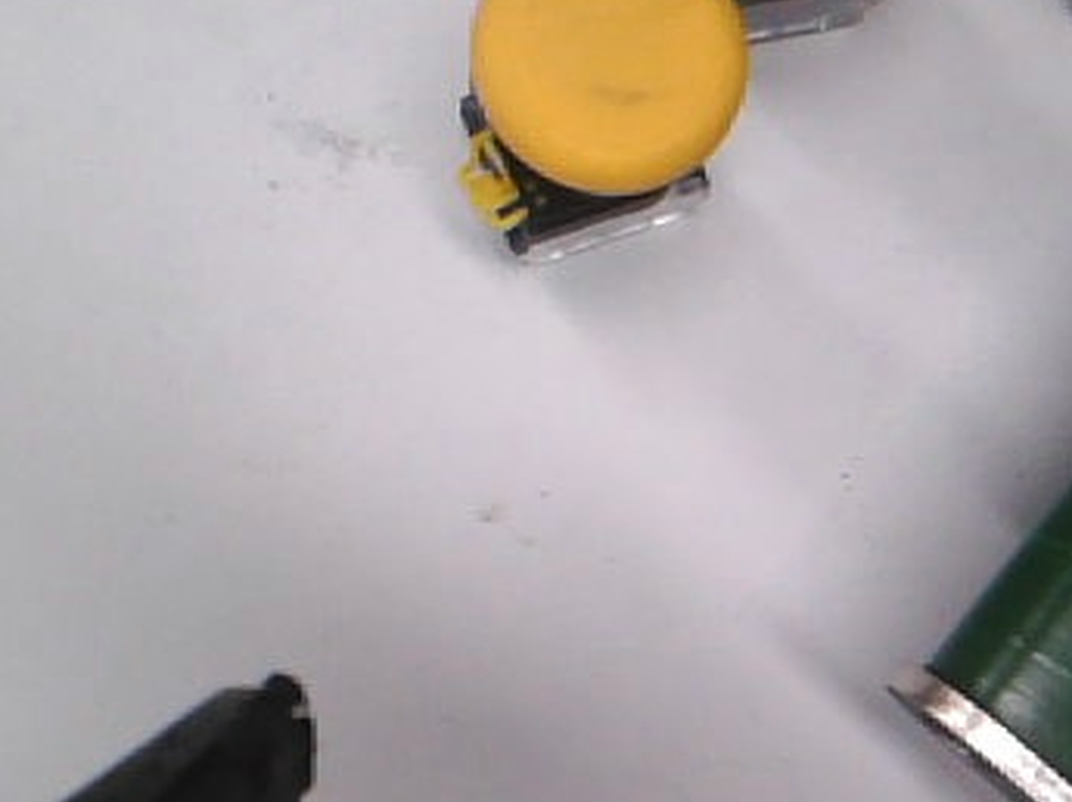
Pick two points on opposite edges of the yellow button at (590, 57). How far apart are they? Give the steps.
Real size ≈ 3.8 cm
Opposite edges: (473, 57), (747, 57)
Size in the image = 747 - 473 = 274 px
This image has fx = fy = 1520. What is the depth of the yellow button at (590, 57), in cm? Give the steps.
Distance from the camera = focal length · real size / size in the image = 1520 · 3.8 / 274 = 21.1 cm
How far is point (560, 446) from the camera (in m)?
0.278
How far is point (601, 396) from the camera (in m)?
0.280
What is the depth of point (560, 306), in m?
0.280
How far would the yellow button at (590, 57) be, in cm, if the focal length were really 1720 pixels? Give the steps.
Distance from the camera = focal length · real size / size in the image = 1720 · 3.8 / 274 = 23.9 cm
